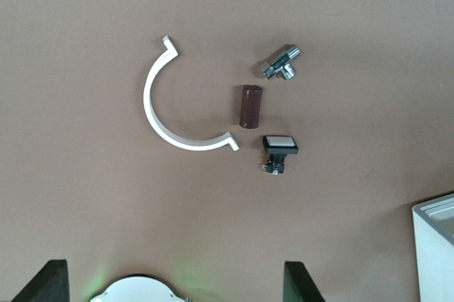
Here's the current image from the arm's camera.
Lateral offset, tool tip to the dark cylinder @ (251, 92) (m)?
Right by 0.085 meters
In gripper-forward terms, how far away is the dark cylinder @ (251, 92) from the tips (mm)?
378 millimeters
